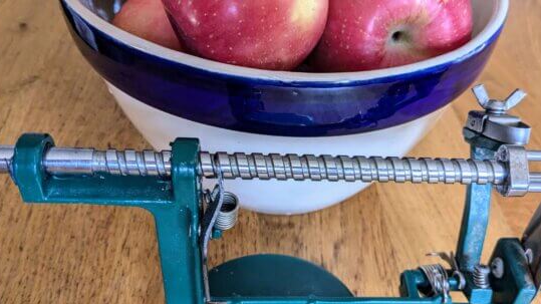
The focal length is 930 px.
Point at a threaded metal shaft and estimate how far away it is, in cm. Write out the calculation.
Pixel: (353, 168)
Edges: (200, 162), (504, 174)
Size in the image = √((504 - 200)² + (174 - 162)²) = 304 px
Physical size ≈ 11.8 cm
Depth = focal length × physical size / size in the image = 930 × 11.8 / 304 = 36.1 cm
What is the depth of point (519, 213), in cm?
53.4
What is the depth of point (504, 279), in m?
0.424
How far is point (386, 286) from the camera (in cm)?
48.5
